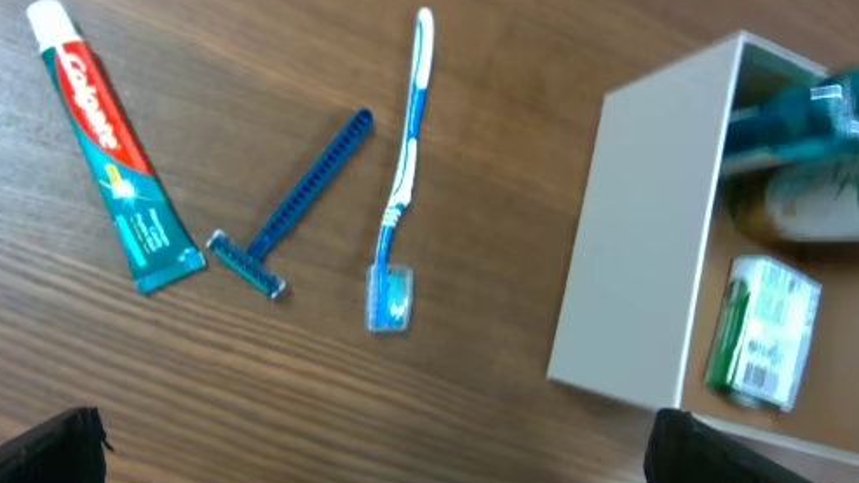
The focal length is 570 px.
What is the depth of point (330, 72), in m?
0.318
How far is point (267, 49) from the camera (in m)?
0.309
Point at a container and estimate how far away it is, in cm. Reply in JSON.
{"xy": [640, 253], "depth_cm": 28.8}
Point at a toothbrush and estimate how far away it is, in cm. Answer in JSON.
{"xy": [401, 175], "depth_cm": 31.7}
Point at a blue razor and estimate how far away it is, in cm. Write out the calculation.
Pixel: (295, 208)
Edges: (240, 273), (370, 113)
Apparent size = sqrt((370 - 240)**2 + (273 - 113)**2) = 206 px
Actual size ~ 11.2 cm
Distance from the camera = focal length * actual size / apparent size = 570 * 11.2 / 206 = 31.0 cm
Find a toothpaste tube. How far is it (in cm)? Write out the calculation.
Pixel: (107, 149)
Edges: (36, 2), (174, 280)
Apparent size = sqrt((174 - 36)**2 + (280 - 2)**2) = 310 px
Actual size ~ 14.7 cm
Distance from the camera = focal length * actual size / apparent size = 570 * 14.7 / 310 = 27.0 cm
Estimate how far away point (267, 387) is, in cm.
29.6
